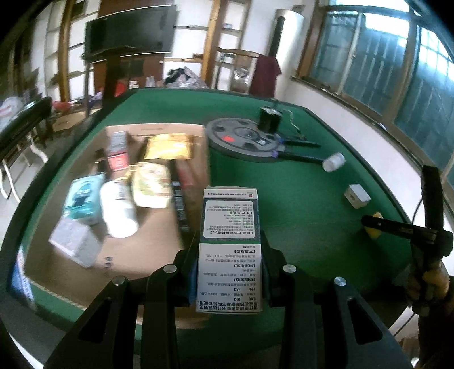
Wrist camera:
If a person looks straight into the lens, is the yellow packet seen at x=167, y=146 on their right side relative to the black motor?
Yes
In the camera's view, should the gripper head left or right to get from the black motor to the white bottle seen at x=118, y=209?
Left
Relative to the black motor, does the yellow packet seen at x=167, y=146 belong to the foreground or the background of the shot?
The foreground
